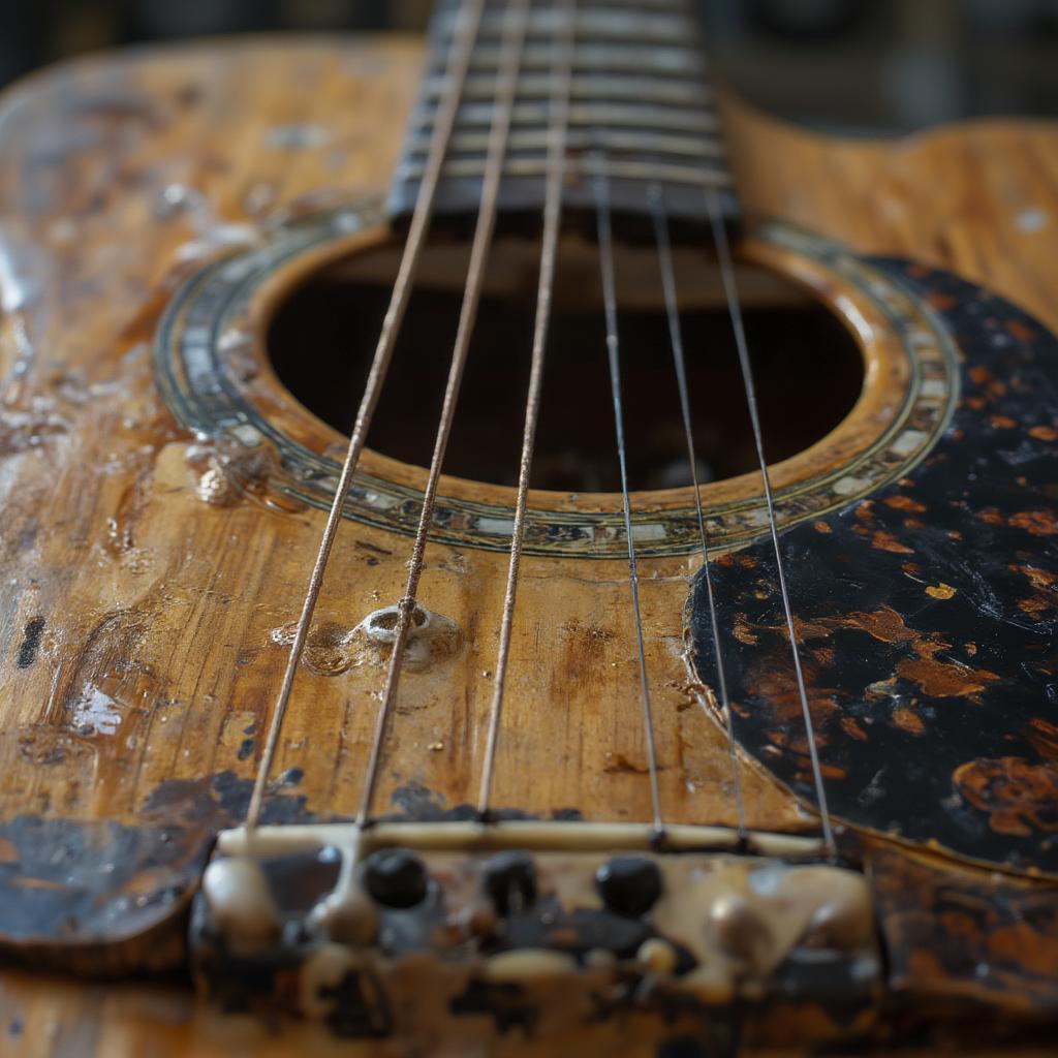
Depth to the guitar bridge, please. Answer in metres. Digits only.
Answer: 0.214
i need the depth for the point at x=228, y=771
Answer in metres. Digits only.
Answer: 0.234
between the dark interior of sound hole and the black bridge pin @ x=628, y=884 which is further from camera
Answer: dark interior of sound hole
The point at x=166, y=861 vs the point at x=442, y=164: is the first one farther from the camera? Return a boolean.
Answer: False
So how far away from us is the point at x=1022, y=306 in this picture in metres? Digits only.
Answer: 0.332
